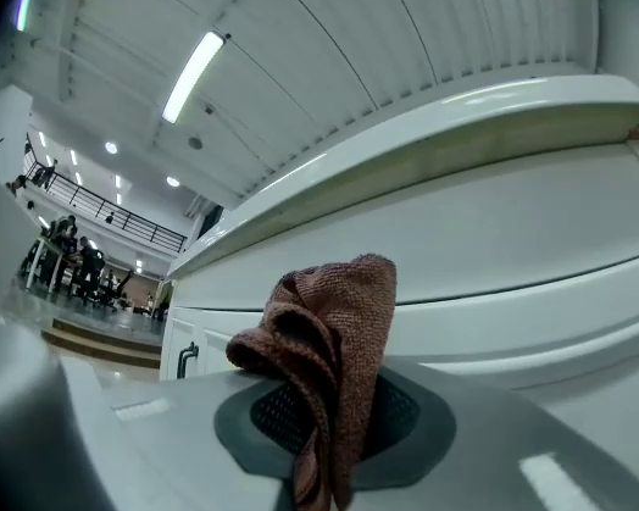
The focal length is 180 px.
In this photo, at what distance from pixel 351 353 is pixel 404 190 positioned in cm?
13.1

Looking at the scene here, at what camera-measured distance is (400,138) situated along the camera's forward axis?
11.5 centimetres

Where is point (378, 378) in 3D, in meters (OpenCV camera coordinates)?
(0.028, 0.061, 0.076)

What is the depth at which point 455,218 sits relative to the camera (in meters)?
0.105

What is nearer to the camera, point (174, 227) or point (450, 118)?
point (450, 118)

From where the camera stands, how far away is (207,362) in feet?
0.841

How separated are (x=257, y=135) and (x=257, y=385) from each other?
2956mm

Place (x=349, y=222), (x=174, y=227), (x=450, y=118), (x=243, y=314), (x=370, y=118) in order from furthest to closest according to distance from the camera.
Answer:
(x=174, y=227)
(x=370, y=118)
(x=243, y=314)
(x=349, y=222)
(x=450, y=118)

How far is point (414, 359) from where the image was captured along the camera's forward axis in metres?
0.086

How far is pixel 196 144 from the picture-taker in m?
1.980

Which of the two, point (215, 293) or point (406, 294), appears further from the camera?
point (215, 293)

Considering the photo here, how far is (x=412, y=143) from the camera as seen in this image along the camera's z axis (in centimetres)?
10.8

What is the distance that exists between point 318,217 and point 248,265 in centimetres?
13.1

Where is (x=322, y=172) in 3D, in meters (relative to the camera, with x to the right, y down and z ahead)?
(0.002, -0.074, 0.158)

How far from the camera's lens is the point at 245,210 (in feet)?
0.797

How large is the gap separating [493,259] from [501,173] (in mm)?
70

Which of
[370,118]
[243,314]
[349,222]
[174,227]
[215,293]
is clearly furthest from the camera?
[174,227]

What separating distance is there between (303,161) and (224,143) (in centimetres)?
123.3

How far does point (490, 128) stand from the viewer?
0.253ft

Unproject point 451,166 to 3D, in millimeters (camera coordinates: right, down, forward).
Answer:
(98, -70, 111)

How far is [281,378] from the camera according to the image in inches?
3.04

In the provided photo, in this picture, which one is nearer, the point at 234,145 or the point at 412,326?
the point at 412,326

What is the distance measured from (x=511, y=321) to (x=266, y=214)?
0.228m
